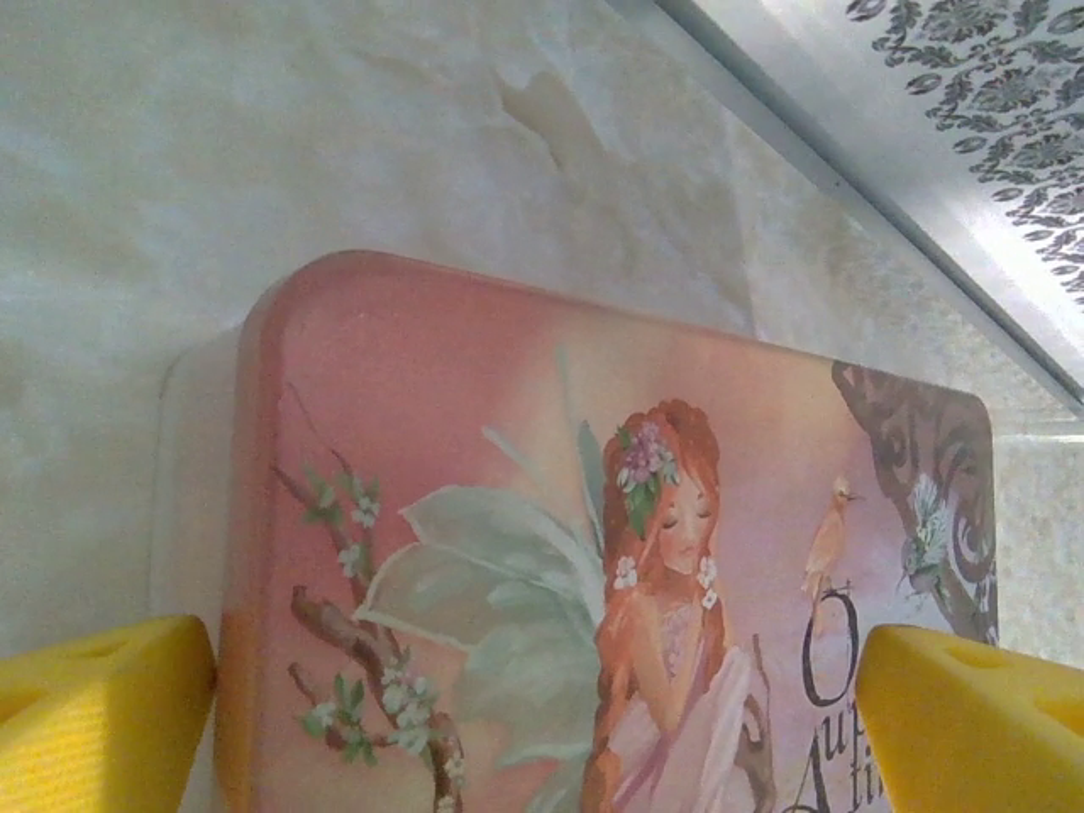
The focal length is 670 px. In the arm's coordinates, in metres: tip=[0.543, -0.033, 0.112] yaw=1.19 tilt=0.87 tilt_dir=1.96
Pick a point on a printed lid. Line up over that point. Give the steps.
Printed lid: at (576, 578)
Spot straight below the gripper: (508, 646)
Error right in the picture ≈ 0.014 m
Error up in the picture ≈ 0.009 m
Picture right, in the arm's axes = (cos(yaw), sin(yaw)) = (cos(1.19), sin(1.19)) = (0.372, 0.928)
Picture up, in the arm's axes = (-sin(yaw), cos(yaw)) = (-0.928, 0.372)
Move = error right × picture right + error up × picture up = 0.014 × (0.372, 0.928) + 0.009 × (-0.928, 0.372) = (-0.003, 0.016) m
Target = tip + move = (0.543, -0.033) + (-0.003, 0.016) = (0.540, -0.017) m
Distance to move = √((-0.003)² + 0.016²) = 0.016 m
Lined up already (within 0.02 m)? 0.016 < 0.02, so yes
